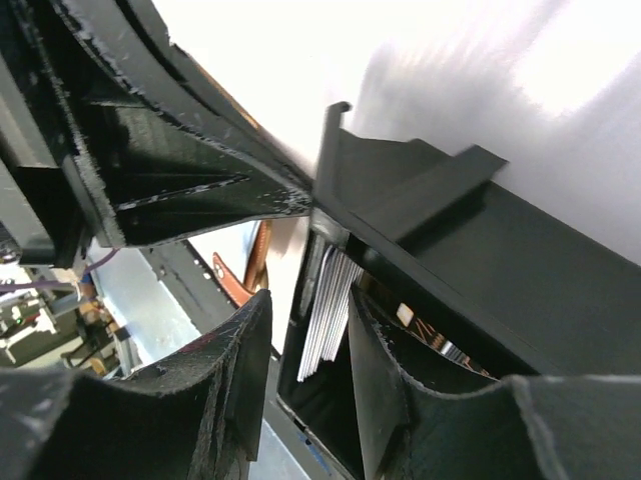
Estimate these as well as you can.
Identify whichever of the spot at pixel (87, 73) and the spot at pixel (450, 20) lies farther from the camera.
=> The spot at pixel (450, 20).
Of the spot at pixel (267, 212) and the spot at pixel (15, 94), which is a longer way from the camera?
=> The spot at pixel (267, 212).
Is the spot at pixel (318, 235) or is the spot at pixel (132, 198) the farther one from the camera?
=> The spot at pixel (132, 198).
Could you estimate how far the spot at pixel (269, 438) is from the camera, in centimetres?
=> About 46.4 centimetres.
